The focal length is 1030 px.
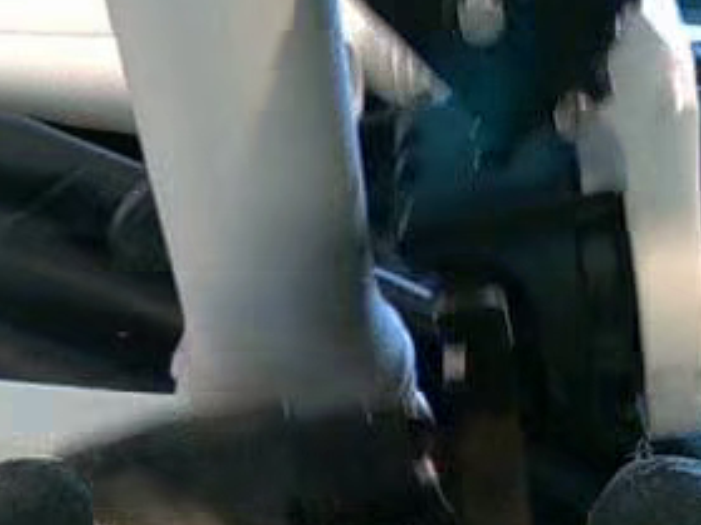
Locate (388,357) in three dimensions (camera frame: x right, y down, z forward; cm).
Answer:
(0.7, 1.9, 19.7)

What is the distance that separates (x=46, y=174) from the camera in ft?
1.135

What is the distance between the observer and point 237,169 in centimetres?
17.5

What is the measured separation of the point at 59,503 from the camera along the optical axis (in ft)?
0.293

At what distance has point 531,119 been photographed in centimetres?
16.5

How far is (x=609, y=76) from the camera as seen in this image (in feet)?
0.524

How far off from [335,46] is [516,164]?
3.6 centimetres

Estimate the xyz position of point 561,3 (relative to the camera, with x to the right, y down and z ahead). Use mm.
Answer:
(29, -35, 151)

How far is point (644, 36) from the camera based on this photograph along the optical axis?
15.7 centimetres

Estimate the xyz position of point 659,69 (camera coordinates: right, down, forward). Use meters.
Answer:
(0.045, -0.028, 0.159)

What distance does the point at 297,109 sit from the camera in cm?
17.2

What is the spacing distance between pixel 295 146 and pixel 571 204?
0.047 meters

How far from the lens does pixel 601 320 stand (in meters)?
0.178

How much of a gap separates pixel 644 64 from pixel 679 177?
0.75 inches

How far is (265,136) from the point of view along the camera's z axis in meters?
0.172
